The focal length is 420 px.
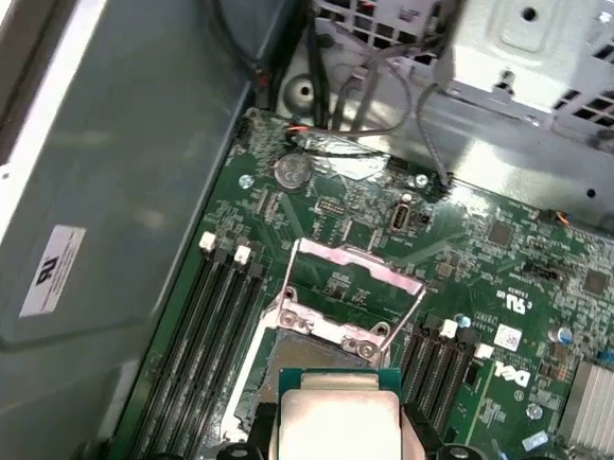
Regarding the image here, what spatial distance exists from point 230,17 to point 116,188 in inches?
3.85

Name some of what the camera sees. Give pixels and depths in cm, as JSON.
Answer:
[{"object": "finned heatsink", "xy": [608, 408], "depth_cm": 21.2}, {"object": "drive cage", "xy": [523, 49], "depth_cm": 16.3}, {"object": "cpu cover", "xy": [349, 270], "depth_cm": 23.6}]

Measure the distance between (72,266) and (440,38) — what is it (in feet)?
0.580

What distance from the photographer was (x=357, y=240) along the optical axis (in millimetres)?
239

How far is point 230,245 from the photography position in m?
0.241

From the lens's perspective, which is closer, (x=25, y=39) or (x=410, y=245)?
(x=25, y=39)

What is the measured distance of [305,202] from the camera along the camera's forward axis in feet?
0.794

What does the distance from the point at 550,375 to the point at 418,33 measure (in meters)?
0.200

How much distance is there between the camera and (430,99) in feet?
0.861

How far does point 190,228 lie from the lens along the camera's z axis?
23.6 cm

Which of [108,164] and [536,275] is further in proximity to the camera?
[536,275]

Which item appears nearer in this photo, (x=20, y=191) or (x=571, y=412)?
(x=20, y=191)

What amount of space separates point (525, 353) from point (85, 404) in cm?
22.7

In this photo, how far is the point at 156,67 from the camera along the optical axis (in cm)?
15.0

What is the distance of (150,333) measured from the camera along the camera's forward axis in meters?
0.232

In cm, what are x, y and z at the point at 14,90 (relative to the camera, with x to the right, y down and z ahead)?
(-6.5, -3.1, 9.4)

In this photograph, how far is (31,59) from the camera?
9.5 cm

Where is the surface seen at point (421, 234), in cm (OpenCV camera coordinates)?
(6.5, 0.3, 23.8)
